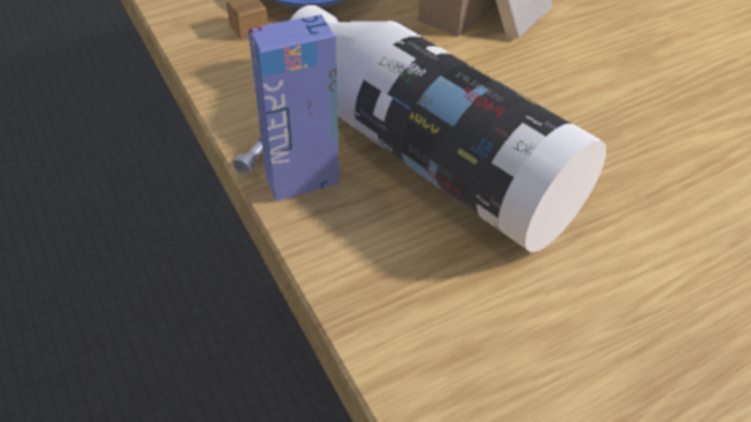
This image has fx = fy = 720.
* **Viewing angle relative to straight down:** 42 deg
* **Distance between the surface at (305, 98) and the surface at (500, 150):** 8.9 cm
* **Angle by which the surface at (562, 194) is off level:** 90 deg
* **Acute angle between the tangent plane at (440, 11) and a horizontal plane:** 90 deg
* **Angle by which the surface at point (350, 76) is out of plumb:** 32 deg
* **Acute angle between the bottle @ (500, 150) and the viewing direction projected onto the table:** 46 deg
